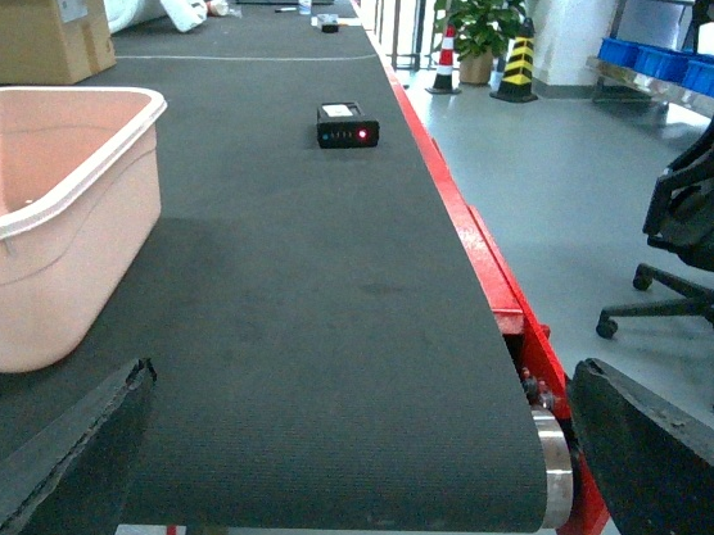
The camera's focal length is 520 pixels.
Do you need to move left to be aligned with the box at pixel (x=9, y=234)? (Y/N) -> Y
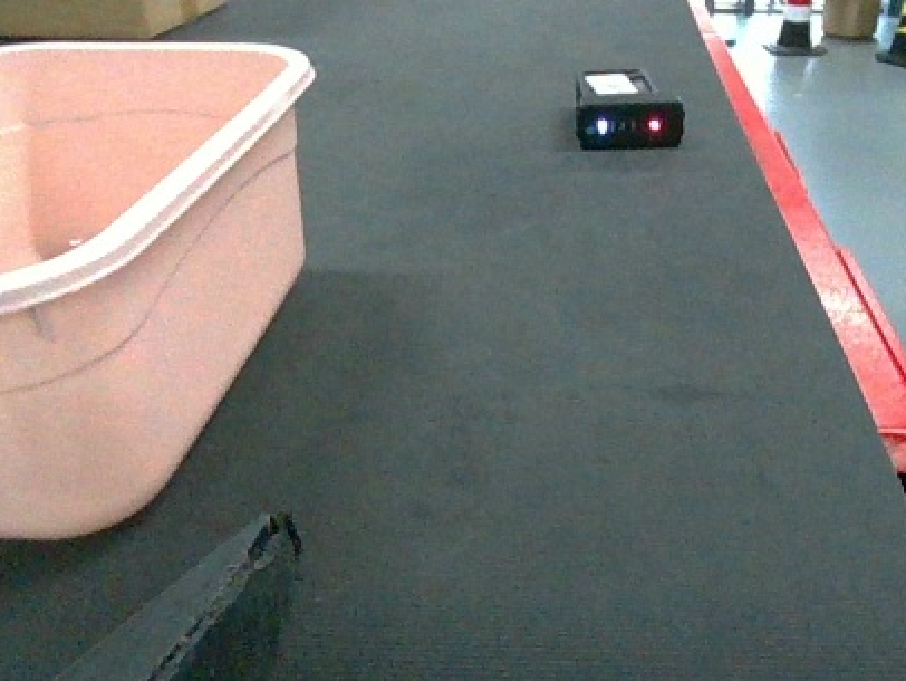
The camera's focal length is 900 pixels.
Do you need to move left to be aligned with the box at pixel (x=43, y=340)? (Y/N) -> Y
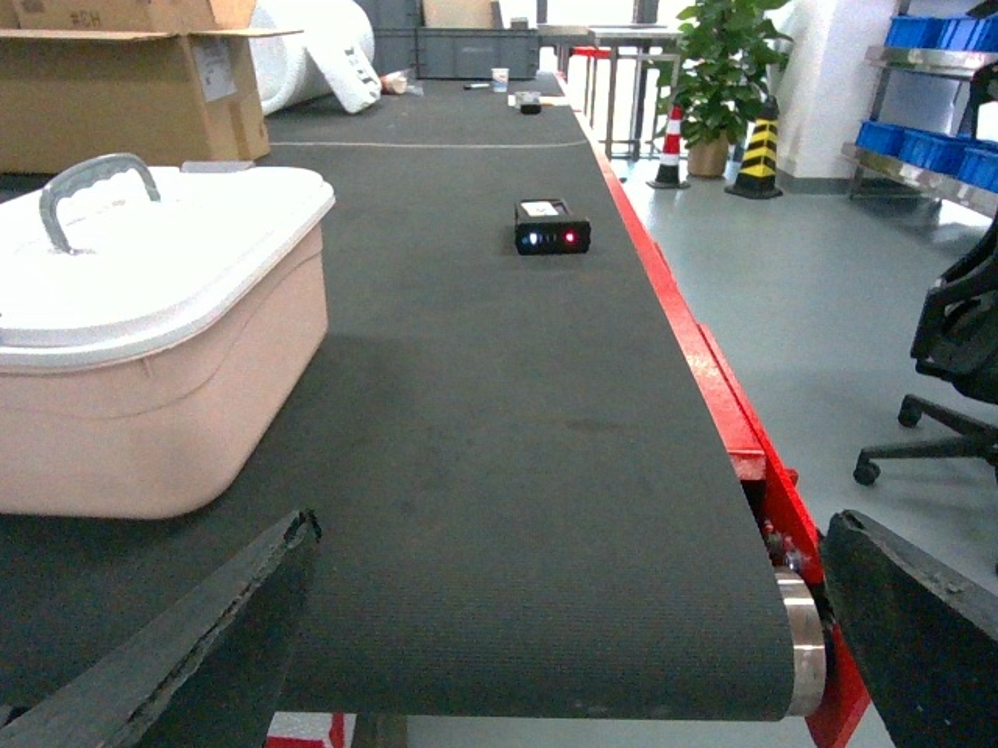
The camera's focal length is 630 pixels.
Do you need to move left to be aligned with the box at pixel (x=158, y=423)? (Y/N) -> Y
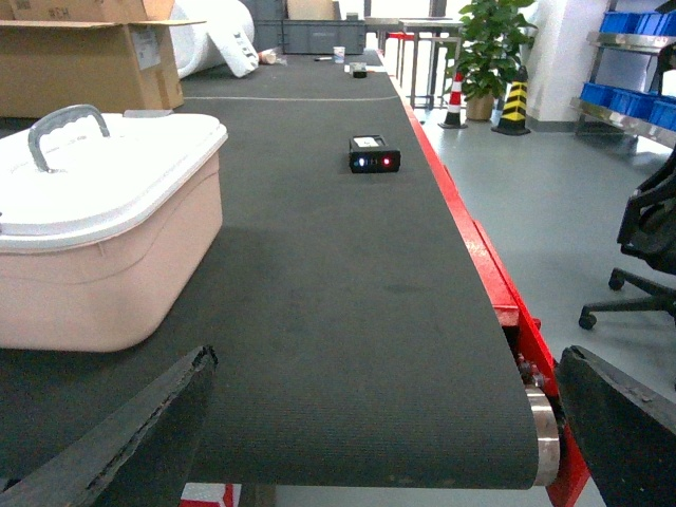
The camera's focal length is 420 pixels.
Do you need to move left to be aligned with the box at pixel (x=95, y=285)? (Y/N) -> Y
